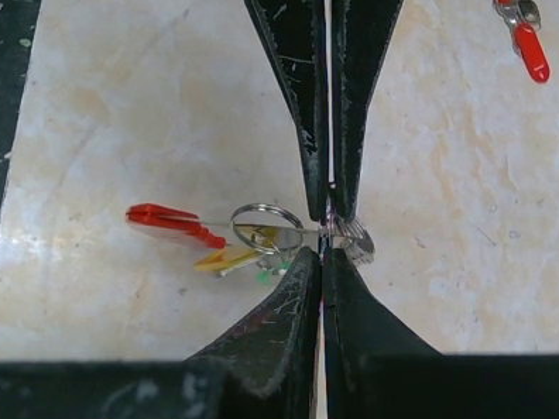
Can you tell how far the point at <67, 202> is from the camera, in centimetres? Around 27.3 cm.
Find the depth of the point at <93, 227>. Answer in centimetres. Around 27.6 cm.
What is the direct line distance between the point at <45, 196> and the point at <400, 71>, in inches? Around 8.8 in.
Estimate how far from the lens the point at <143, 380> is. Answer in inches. Around 1.4 in.
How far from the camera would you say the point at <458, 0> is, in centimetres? Around 38.4 cm.
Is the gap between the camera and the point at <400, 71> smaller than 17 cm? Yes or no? No.
